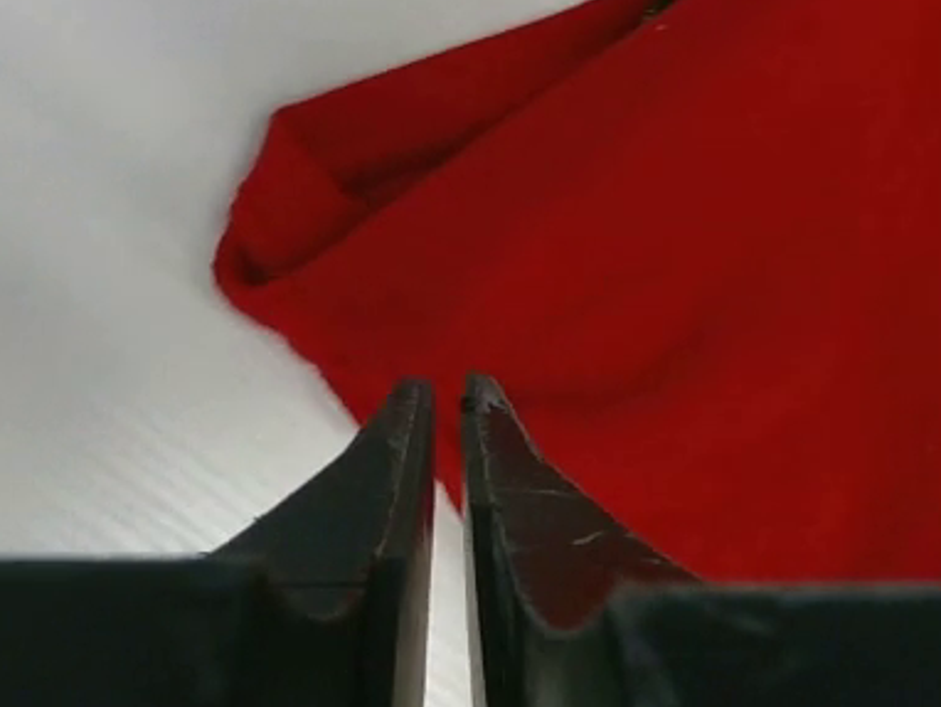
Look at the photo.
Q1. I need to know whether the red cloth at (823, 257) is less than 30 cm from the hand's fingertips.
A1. yes

